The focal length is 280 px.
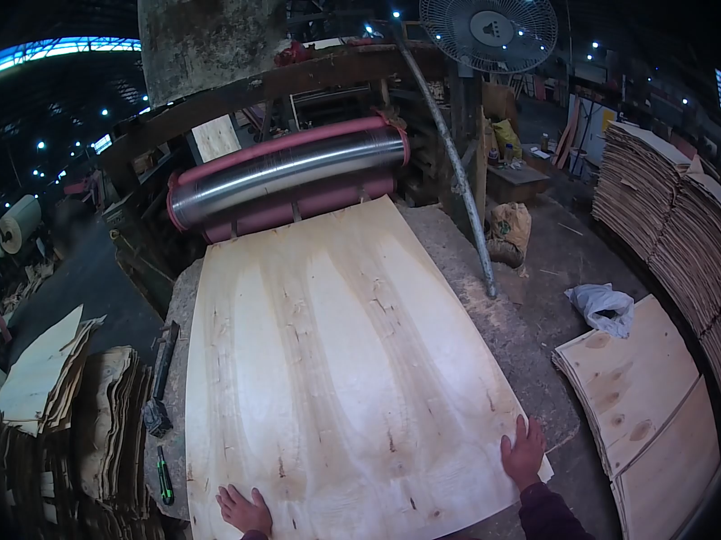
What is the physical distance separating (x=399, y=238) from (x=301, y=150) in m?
0.578

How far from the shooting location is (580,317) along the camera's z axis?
65.29 inches

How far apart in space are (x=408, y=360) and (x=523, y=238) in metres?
1.618

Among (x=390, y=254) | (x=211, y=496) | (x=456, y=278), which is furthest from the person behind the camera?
(x=390, y=254)

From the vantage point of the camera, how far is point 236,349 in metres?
0.768

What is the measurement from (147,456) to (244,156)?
4.174 ft

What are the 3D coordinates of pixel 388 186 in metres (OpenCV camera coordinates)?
(0.156, -0.467, 1.489)

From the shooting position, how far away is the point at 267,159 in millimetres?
1096

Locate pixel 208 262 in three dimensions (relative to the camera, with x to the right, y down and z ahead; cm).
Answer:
(-66.1, -3.5, 107.7)

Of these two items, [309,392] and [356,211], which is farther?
[356,211]

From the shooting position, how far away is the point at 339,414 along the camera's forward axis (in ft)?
1.964

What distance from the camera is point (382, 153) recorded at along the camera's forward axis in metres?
1.189

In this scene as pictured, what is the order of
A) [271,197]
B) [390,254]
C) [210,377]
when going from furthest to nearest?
[271,197] > [390,254] > [210,377]

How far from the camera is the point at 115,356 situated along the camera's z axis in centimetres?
95.9

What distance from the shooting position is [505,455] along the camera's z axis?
442mm

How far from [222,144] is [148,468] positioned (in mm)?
4837

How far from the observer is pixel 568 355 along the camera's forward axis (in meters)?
1.227

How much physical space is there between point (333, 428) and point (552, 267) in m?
2.353

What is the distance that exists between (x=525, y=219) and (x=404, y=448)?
1830 mm

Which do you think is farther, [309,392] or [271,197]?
[271,197]

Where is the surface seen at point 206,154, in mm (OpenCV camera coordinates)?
(-2555, -1951, 3829)

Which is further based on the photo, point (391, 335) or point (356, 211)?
point (356, 211)

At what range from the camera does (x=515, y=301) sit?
1232mm
